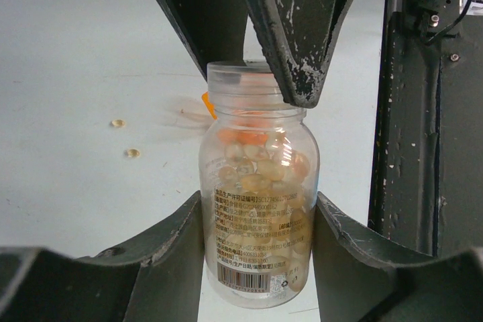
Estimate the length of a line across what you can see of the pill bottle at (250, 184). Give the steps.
Real size ≈ 4.6 cm
Edge pixels: (200, 184), (316, 184)
Size in the image = 316 − 200 = 116 px
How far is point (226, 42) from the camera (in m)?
0.12
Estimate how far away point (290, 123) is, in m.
0.10
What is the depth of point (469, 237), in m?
0.31
